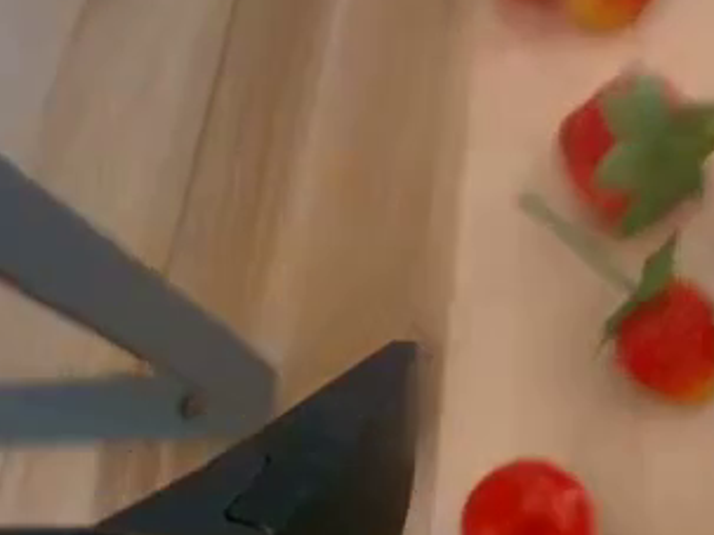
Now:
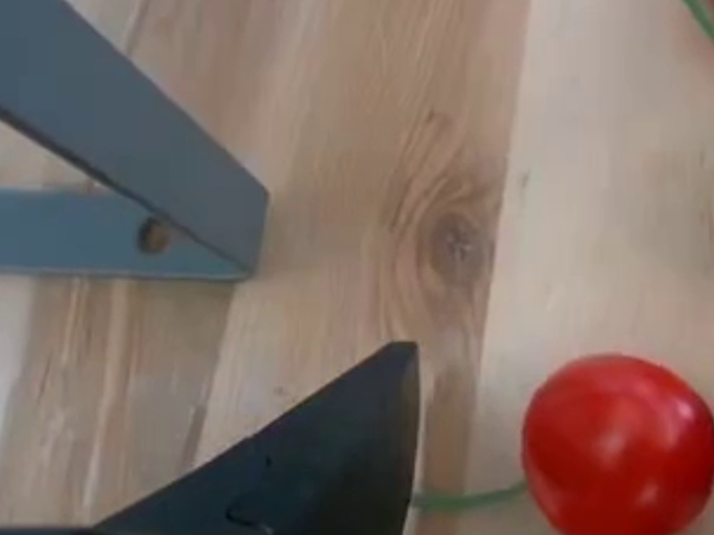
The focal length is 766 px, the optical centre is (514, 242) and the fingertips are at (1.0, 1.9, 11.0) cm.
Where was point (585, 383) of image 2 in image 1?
[505, 482]
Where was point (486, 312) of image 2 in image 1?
[437, 442]
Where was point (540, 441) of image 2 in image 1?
[475, 528]
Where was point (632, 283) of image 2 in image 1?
[538, 411]
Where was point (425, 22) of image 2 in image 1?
[384, 233]
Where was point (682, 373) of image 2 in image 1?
[578, 473]
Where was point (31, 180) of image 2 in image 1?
[94, 369]
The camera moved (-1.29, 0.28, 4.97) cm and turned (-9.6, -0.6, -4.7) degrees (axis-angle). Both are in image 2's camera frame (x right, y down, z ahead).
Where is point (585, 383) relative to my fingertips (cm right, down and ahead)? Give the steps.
Same point in image 1: (505, 482)
Lens distortion: small
With the camera's turn undone = (505, 482) rotated by (9.6, 0.6, 4.7) degrees = (499, 346)
Shift in x = 499 - 585 = -86 px
Pixels from centre = 499 - 514 = -15 px
Depth = (focal length × move right - pixels from centre × move ahead) / shift = (766 × (-1.29) - (-15) × 4.97) / (-86) = (-988.14 - (-74.55)) / (-86) = -913.59 / (-86) = 10.6 cm
Right of the camera = (x - centre x) × depth / focal length = (585 - 514) × 10.6 / 766 = 1.0 cm
Down from the camera = (y - centre y) × depth / focal length = (383 - 242) × 10.6 / 766 = 2.0 cm
From the fingertips = (right, down, depth) - fingertips = (1.0, 2.0, 10.6) - (1.0, 1.9, 11.0) = (0.0, 0.1, -0.4) cm
Is that point where the fingertips would close? yes
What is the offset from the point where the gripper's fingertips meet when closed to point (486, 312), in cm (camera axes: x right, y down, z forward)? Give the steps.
Same point in image 1: (437, 442)
Lens distortion: small
With the camera's turn undone = (437, 442) rotated by (9.6, 0.6, 4.7) degrees = (437, 303)
Shift in x = 437 - 486 = -49 px
Pixels from centre = 437 - 514 = -77 px
Depth = (focal length × move right - pixels from centre × move ahead) / shift = (766 × (-1.29) - (-77) × 4.97) / (-49) = (-988.14 - (-382.69)) / (-49) = -605.45 / (-49) = 12.4 cm
Right of the camera = (x - centre x) × depth / focal length = (486 - 514) × 12.4 / 766 = -0.5 cm
Down from the camera = (y - centre y) × depth / focal length = (312 - 242) × 12.4 / 766 = 1.1 cm
From the fingertips = (right, down, depth) - fingertips = (-0.5, 1.1, 12.4) - (1.0, 1.9, 11.0) = (-1.5, -0.8, 1.4) cm
Is that point where the fingertips would close? no
